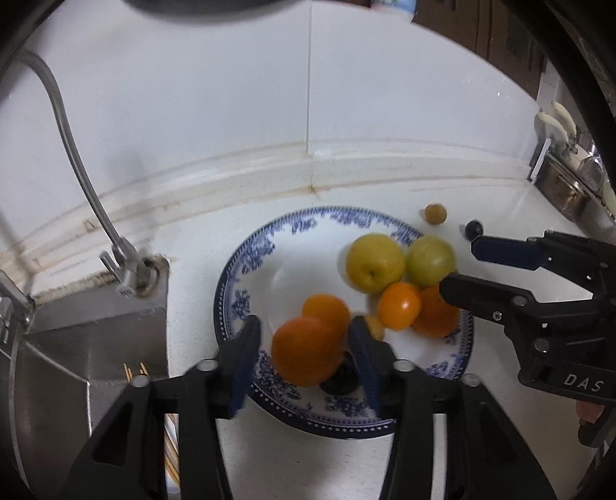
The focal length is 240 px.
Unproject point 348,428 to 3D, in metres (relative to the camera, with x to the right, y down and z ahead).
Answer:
(0.026, 0.101, 0.115)

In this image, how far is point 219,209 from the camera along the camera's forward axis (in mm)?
272

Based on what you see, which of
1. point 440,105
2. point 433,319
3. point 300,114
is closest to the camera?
point 433,319

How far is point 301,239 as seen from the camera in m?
0.228

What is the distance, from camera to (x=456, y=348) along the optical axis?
0.148 m

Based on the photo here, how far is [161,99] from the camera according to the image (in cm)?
16.4

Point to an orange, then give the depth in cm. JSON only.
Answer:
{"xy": [305, 350], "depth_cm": 10.0}

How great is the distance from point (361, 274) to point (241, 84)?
8.58 inches

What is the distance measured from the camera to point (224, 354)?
0.278 feet

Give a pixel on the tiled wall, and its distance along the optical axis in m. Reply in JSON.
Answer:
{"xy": [308, 96], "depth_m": 0.216}

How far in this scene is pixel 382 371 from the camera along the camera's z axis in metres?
0.074

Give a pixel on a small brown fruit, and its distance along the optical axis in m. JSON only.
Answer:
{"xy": [436, 214], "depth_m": 0.250}

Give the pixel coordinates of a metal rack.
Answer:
(569, 173)

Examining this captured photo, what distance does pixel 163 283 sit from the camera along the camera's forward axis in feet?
0.692

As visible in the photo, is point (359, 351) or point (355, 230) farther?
point (355, 230)

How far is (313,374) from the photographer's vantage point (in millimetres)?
102

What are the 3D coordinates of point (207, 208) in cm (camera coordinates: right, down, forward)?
(-12.0, -6.5, 26.6)

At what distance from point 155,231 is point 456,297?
304 millimetres

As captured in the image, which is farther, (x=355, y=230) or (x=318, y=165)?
(x=318, y=165)

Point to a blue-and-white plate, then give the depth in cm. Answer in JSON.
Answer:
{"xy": [246, 265], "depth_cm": 20.0}

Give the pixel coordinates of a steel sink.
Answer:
[89,339]

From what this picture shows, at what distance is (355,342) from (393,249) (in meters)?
0.098

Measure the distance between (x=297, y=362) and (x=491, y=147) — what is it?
0.553 metres
